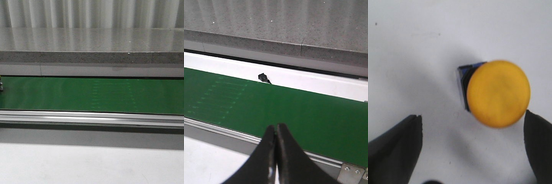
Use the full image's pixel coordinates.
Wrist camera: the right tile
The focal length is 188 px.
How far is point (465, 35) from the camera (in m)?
0.175
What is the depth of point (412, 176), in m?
0.172
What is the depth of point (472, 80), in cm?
10.7
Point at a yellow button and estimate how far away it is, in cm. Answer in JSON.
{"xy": [498, 93], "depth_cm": 10.6}
